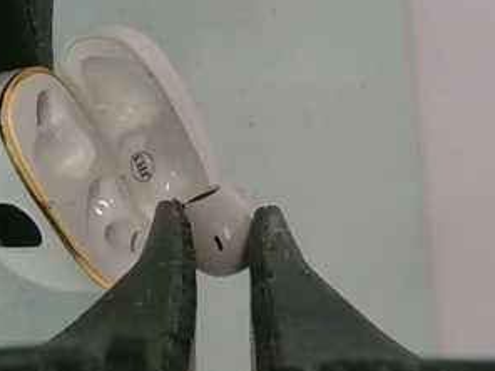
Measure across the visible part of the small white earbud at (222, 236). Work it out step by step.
Actual size ≈ 1.7 cm
Edge pixels: (213, 188), (230, 273)
Size in the image = √((230 - 213)² + (273 - 188)²) = 87 px
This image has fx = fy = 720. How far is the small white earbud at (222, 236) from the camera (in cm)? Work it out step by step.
Distance from the camera = focal length × actual size / size in the image = 720 × 1.7 / 87 = 14.1 cm
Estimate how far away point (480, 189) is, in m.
0.704
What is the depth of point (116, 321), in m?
0.086
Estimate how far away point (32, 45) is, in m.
0.143
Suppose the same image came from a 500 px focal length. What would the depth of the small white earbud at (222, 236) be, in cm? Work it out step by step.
Distance from the camera = focal length × actual size / size in the image = 500 × 1.7 / 87 = 9.8 cm
